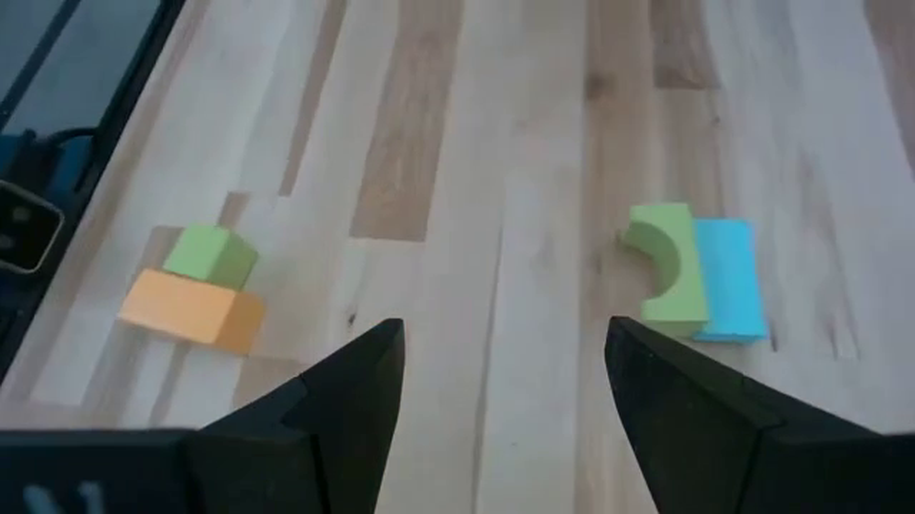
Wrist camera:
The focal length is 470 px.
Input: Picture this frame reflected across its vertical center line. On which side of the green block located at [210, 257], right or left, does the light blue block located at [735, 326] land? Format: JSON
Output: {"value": "left"}
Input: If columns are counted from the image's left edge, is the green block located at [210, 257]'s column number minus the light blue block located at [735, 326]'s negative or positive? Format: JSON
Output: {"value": "negative"}
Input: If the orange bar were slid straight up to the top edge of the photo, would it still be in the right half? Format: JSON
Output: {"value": "no"}
